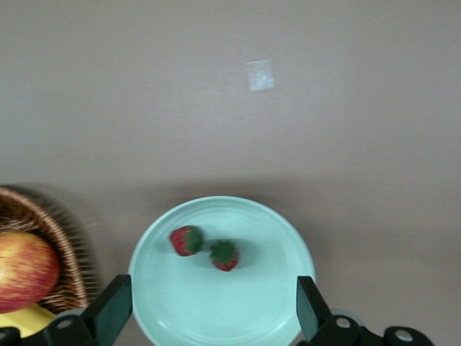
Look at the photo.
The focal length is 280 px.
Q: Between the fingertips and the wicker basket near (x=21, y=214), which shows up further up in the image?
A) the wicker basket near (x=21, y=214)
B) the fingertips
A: A) the wicker basket near (x=21, y=214)
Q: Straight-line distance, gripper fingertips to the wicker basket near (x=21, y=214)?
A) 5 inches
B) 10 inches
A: B) 10 inches
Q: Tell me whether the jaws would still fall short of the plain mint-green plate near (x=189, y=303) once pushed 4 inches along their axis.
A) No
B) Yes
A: B) Yes
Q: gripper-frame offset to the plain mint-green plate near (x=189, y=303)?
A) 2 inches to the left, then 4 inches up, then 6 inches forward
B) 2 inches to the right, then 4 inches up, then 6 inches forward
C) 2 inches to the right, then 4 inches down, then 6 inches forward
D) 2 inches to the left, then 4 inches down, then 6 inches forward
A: D) 2 inches to the left, then 4 inches down, then 6 inches forward
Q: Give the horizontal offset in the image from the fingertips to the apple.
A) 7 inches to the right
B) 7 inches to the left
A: B) 7 inches to the left
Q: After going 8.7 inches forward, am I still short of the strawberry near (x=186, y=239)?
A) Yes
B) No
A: B) No
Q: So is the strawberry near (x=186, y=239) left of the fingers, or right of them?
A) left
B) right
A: A) left
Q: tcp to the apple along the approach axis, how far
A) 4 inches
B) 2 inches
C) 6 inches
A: A) 4 inches
